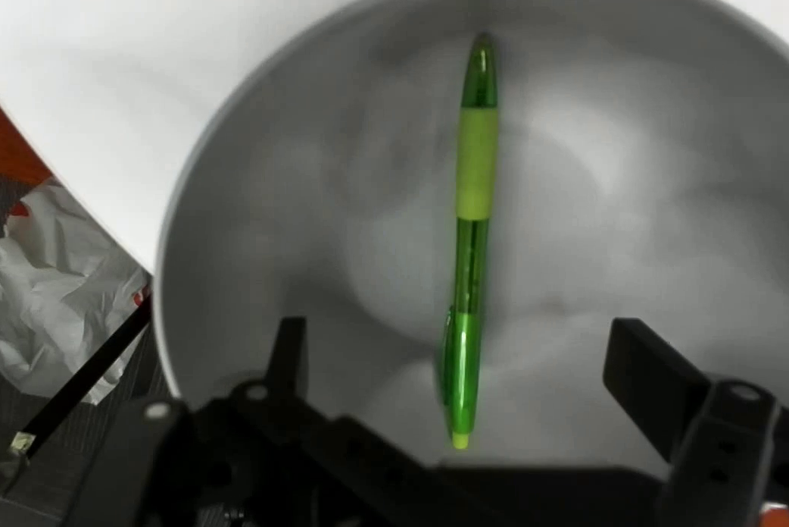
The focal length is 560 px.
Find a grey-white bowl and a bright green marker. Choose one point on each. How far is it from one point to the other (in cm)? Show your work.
Grey-white bowl: pixel (317, 190), depth ≈ 17.1 cm
Bright green marker: pixel (469, 258), depth ≈ 17.4 cm
Offset across the image ≈ 5.2 cm
Depth offset = 17.4 - 17.1 = 0.3 cm
Straight-line distance = √(offset across the image² + depth offset²) = √(5.2² + 0.3²) = 5.2 cm
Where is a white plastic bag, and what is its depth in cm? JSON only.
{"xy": [59, 296], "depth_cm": 80.0}
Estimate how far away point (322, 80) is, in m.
0.138
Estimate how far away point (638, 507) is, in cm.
8.5
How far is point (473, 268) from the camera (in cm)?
17.6
